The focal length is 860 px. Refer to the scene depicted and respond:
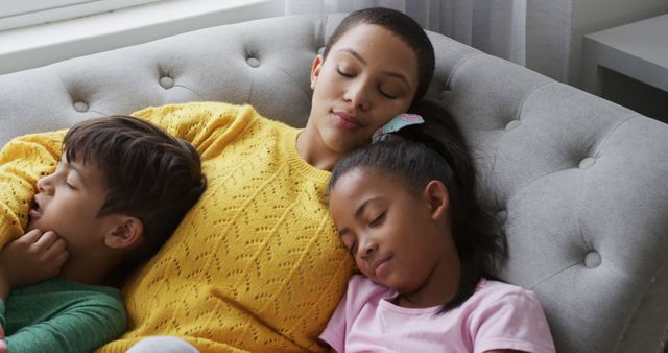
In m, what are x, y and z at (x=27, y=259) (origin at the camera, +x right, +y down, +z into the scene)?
(-0.47, 0.13, 1.33)

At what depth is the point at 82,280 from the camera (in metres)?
1.41

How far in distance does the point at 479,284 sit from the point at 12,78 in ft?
3.08

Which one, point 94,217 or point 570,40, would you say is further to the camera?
point 570,40

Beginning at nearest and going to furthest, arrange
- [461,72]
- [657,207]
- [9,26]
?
[657,207] → [461,72] → [9,26]

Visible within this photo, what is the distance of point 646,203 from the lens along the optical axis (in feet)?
4.19

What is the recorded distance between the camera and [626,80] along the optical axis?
228cm

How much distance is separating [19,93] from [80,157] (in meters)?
0.29

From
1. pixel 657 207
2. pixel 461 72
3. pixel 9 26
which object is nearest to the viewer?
pixel 657 207

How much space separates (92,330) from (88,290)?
0.09 meters

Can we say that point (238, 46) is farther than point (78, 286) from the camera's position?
Yes

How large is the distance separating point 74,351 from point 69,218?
0.72 ft

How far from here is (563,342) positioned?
4.17 ft

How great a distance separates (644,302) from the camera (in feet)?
4.20

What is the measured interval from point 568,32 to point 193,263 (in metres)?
1.19

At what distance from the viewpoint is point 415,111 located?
5.19ft

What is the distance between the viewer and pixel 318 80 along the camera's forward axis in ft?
5.19

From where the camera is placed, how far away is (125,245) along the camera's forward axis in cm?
139

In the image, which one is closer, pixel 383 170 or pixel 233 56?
pixel 383 170

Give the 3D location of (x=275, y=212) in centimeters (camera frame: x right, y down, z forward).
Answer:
(-10, 6, 143)

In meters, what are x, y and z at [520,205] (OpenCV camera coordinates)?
(0.30, 0.05, 1.41)

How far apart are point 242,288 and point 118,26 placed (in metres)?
0.83

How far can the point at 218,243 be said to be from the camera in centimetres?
139
